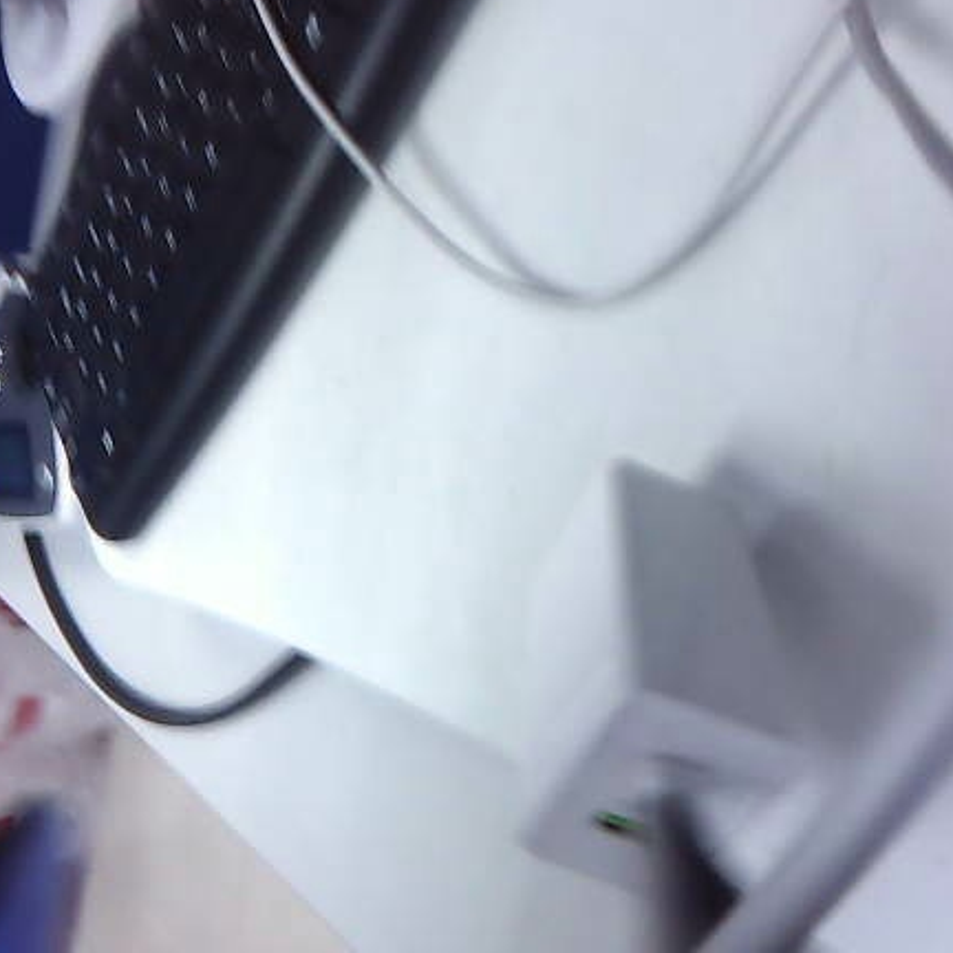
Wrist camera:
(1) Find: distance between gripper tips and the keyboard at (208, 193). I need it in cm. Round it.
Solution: 29 centimetres.
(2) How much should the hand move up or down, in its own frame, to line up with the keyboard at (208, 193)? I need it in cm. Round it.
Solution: Down: 3 centimetres.
